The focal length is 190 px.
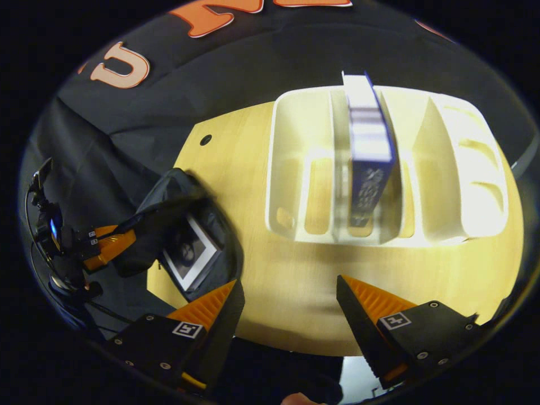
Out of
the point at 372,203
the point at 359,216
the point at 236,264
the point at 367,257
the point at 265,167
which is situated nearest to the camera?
the point at 372,203

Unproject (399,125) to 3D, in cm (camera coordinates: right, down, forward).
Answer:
(21.9, -15.4, 22.5)

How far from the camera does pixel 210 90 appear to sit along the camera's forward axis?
449 millimetres

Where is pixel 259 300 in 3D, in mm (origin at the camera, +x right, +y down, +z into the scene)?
(-24, 224, 318)

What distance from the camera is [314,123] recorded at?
28.7cm

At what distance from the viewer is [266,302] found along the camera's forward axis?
0.310 m

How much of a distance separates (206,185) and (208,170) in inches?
2.39

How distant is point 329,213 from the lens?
1.052 feet

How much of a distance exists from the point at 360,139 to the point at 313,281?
277 millimetres

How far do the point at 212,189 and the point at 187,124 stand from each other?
0.444m

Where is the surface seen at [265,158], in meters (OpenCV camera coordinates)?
(-0.013, -0.123, 0.440)

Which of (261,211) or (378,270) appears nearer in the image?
(378,270)

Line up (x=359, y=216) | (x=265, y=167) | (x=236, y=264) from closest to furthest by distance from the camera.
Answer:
(x=359, y=216), (x=236, y=264), (x=265, y=167)

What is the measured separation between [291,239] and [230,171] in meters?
0.266

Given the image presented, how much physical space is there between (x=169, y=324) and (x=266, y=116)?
58.1 cm

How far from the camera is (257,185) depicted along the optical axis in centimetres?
42.0

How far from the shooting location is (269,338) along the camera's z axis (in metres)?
0.275

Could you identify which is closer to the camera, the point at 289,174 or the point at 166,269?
the point at 289,174

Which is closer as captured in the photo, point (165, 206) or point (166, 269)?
point (165, 206)

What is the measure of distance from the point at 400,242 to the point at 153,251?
0.532 m

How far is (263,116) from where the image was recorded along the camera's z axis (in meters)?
0.512

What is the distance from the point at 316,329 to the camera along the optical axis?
248mm

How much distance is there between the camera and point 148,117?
56.0cm
